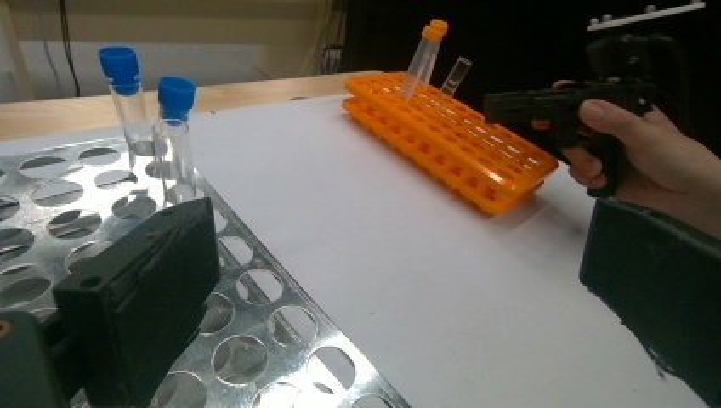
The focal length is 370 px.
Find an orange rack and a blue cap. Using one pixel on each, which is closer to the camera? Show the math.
Orange rack: pixel (470, 152), depth ≈ 38.0 cm
Blue cap: pixel (175, 89), depth ≈ 16.8 cm
Compare the depths: 16.8 < 38.0
Closer: blue cap
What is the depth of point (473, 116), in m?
0.458
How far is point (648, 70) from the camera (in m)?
0.308
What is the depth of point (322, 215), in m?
0.314
